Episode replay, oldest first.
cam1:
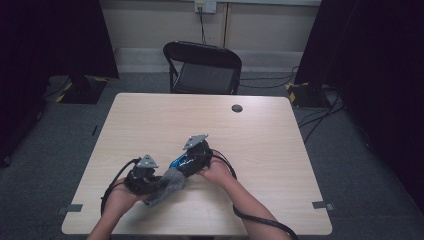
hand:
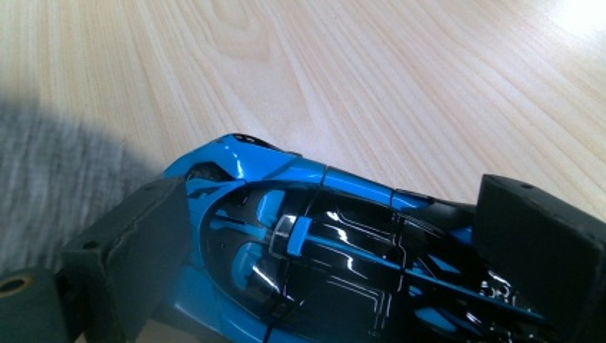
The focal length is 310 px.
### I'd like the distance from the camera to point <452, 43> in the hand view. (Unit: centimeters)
18.0

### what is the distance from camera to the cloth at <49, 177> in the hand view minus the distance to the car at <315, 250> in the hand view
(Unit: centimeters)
4.9

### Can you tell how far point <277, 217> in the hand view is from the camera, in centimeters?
9.8

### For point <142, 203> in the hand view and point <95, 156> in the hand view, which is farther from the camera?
point <95, 156> in the hand view

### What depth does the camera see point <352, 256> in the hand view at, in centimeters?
8.3

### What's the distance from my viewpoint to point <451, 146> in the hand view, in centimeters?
14.4

